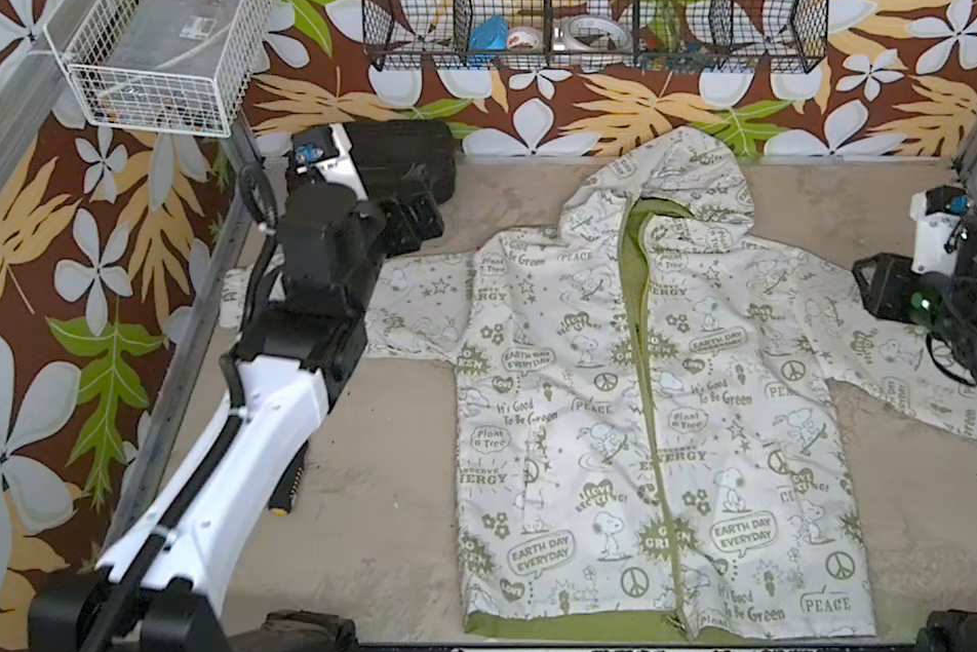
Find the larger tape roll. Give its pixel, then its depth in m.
(612, 34), 0.993 m
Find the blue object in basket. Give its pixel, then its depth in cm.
(494, 34), 94.4 cm
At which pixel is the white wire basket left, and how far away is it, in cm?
(171, 34), 87.3 cm
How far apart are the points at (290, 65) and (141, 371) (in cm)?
47.6
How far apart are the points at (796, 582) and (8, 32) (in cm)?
99.0
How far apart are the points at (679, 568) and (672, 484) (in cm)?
9.9
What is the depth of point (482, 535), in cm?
84.1
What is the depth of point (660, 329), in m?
1.03
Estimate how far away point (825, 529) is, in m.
0.86
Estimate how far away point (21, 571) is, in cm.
74.3
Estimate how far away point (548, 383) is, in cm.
96.0
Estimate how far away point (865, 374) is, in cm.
97.9
